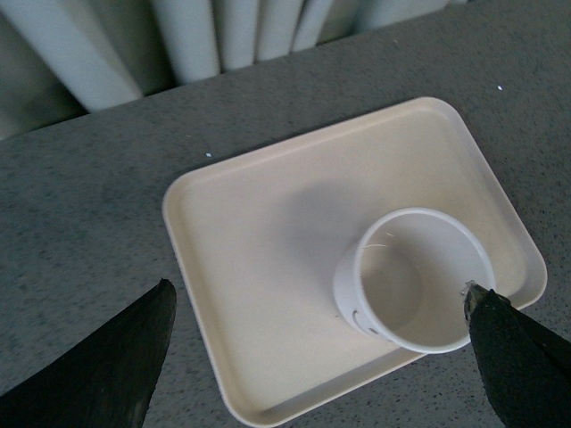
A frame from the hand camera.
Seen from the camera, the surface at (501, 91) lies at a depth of 38.7 cm.
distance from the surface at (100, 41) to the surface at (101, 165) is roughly 10.7 cm
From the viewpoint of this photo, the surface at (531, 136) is 37.0 cm away.
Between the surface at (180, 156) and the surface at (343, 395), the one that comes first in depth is the surface at (343, 395).
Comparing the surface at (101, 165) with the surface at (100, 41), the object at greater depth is the surface at (101, 165).
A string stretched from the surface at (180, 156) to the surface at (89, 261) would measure 12.2 cm.
